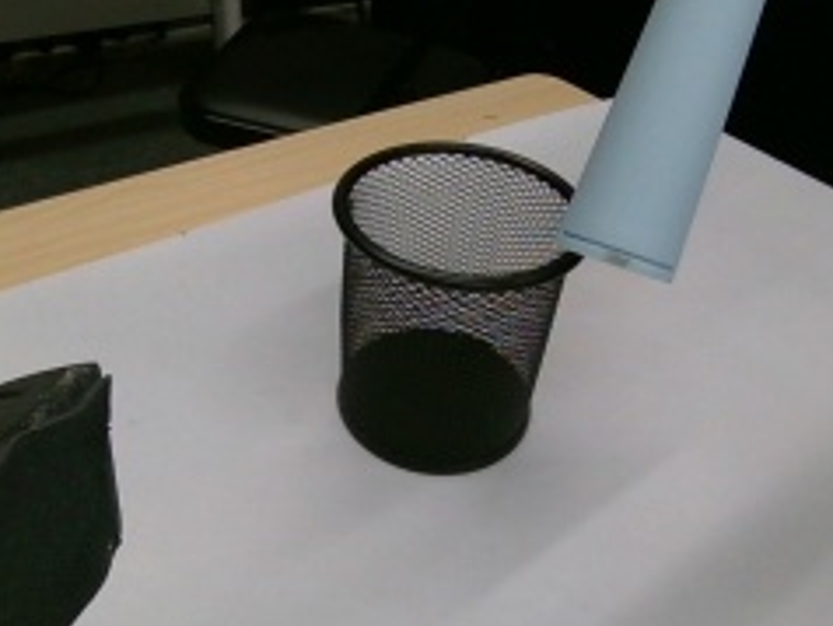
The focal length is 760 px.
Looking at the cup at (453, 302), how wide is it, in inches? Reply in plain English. The physical width of the cup at (453, 302) comes out to 3.1 inches.
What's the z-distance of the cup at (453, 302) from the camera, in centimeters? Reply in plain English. From the lens, the cup at (453, 302) is about 24.3 centimeters away.
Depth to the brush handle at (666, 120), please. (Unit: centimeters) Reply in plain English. Seen from the camera, the brush handle at (666, 120) lies at a depth of 17.0 centimeters.
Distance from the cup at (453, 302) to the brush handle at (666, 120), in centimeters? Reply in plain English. The brush handle at (666, 120) and the cup at (453, 302) are 9.2 centimeters apart.
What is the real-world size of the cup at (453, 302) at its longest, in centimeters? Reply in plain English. From one end to the other, the cup at (453, 302) is roughly 12.7 centimeters.
